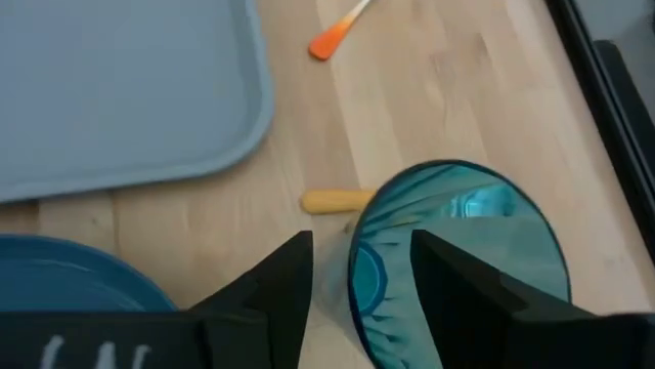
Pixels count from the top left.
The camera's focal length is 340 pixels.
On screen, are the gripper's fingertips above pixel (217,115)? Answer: no
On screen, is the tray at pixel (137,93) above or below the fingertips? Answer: above
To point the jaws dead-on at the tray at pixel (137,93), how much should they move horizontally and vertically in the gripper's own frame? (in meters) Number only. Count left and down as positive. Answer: [+0.162, -0.032]
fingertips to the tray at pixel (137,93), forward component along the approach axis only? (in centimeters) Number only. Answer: 17.6
